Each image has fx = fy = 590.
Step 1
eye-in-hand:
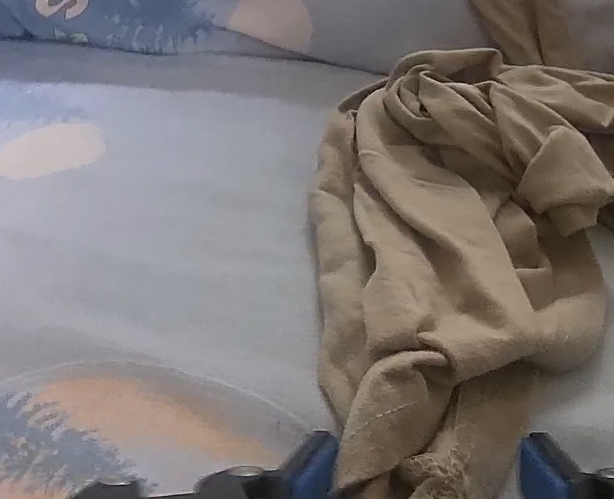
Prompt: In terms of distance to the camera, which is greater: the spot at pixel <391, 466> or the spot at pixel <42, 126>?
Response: the spot at pixel <42, 126>

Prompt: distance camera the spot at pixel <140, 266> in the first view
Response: around 0.233m

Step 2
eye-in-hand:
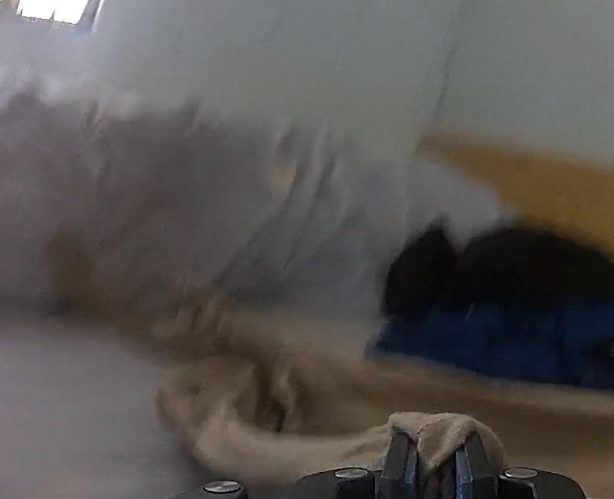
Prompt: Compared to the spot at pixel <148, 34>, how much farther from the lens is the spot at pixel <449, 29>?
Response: around 0.344m

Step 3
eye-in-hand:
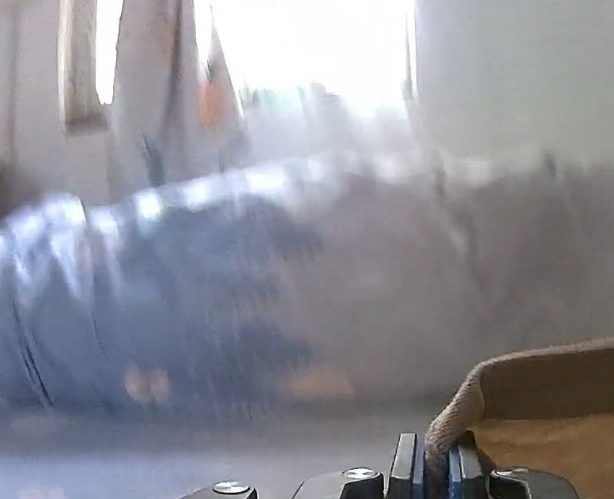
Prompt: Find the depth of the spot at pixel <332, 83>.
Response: around 1.439m

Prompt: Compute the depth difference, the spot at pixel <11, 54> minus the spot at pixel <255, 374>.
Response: around 0.692m

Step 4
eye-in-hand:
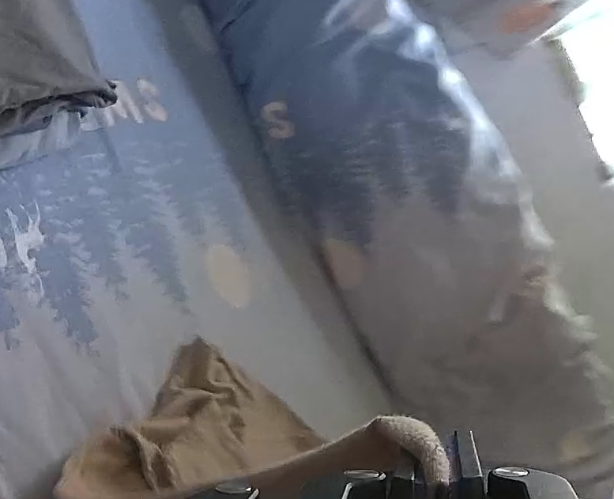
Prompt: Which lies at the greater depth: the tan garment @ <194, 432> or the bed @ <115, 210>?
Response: the bed

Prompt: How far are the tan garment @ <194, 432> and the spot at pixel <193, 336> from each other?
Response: around 0.127m

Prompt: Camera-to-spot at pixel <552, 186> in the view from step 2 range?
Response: around 1.334m

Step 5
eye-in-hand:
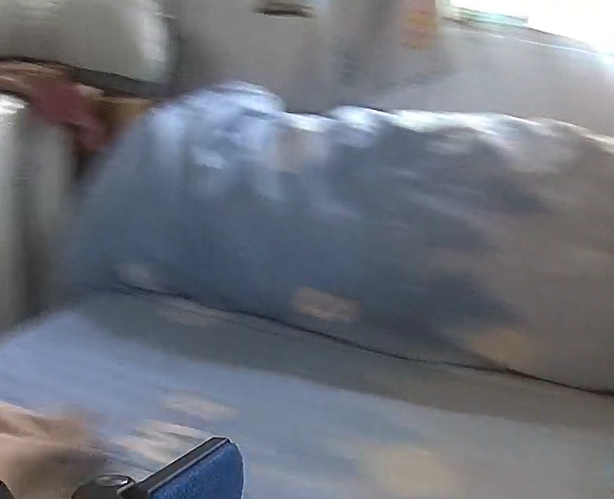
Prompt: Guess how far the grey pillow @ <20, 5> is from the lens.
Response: around 0.893m

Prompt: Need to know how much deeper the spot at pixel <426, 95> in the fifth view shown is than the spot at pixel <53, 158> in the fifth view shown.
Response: around 0.278m

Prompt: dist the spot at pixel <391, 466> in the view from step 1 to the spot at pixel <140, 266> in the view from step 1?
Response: around 0.139m

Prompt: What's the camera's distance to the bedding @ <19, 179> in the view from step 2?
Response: around 0.698m

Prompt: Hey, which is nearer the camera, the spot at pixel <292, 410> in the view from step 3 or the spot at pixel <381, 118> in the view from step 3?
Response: the spot at pixel <292, 410> in the view from step 3

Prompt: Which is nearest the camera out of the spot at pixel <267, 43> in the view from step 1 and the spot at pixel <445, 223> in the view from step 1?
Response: the spot at pixel <445, 223> in the view from step 1

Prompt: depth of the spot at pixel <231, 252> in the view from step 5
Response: around 0.737m

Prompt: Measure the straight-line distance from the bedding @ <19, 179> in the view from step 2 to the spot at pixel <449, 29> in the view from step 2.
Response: around 1.404m

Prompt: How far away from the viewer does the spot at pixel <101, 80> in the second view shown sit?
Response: around 1.329m

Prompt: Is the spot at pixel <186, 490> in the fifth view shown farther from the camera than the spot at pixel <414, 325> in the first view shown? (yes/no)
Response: no

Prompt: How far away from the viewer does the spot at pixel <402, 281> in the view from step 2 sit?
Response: around 1.001m

